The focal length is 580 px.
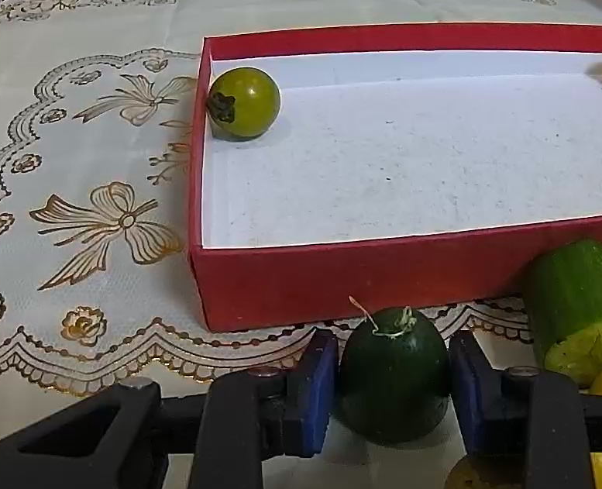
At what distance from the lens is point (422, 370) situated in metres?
0.13

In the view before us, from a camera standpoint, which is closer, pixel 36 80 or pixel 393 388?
pixel 393 388

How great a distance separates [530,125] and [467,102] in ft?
0.13

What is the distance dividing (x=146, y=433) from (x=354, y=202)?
16.6cm

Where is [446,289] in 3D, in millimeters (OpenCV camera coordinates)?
(47, 15, 186)

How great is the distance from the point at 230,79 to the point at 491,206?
0.13 m

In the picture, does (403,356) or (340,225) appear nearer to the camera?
(403,356)

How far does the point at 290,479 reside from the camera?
0.15m

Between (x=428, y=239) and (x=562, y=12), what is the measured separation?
422 millimetres

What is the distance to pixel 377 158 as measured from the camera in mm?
264

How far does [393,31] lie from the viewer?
322 mm

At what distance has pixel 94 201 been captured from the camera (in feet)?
0.82

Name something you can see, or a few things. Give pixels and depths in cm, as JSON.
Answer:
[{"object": "dark green round fruit", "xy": [394, 377], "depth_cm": 13.1}]

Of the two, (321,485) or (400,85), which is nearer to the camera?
(321,485)

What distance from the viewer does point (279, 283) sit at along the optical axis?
0.577 feet

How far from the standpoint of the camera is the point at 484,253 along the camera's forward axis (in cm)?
17.6

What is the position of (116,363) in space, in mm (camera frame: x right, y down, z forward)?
(-61, 39, 180)

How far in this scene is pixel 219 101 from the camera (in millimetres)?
264
